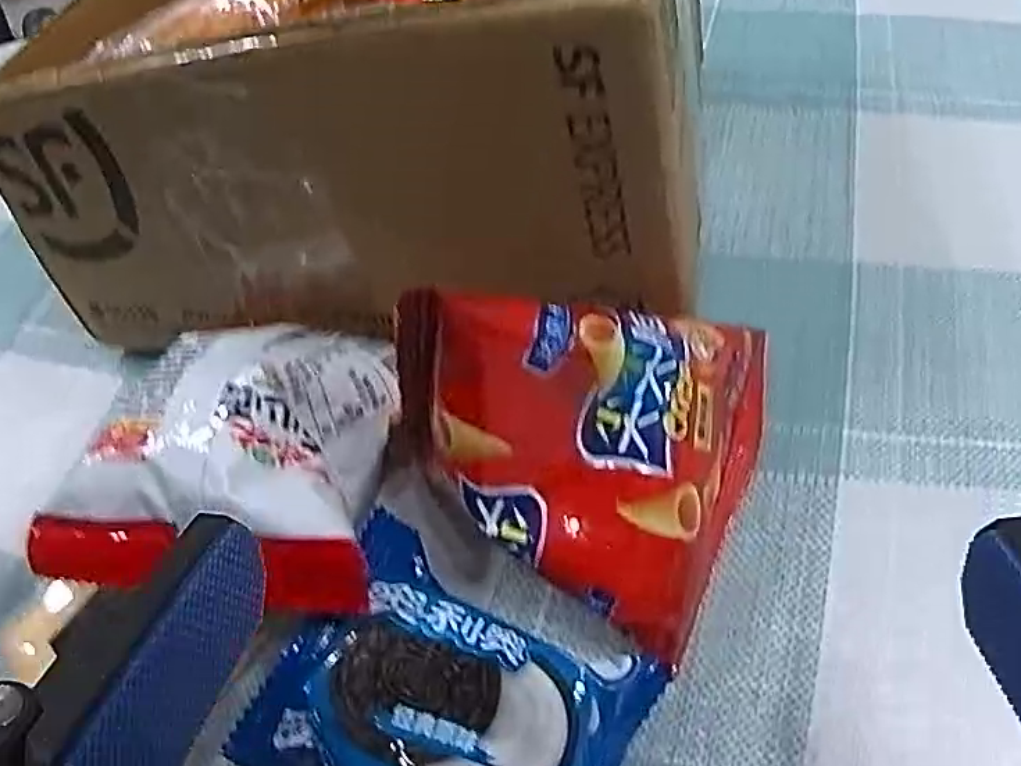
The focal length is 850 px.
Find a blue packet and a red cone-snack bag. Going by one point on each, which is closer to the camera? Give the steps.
Blue packet: at (492, 740), depth: about 15.7 cm
Red cone-snack bag: at (592, 439), depth: about 18.3 cm
Compare the depths: 15.7 < 18.3
Closer to the camera: blue packet
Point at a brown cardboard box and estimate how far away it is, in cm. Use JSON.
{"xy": [485, 145], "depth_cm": 19.2}
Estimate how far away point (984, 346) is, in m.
0.244
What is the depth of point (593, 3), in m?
0.167
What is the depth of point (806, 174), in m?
0.311
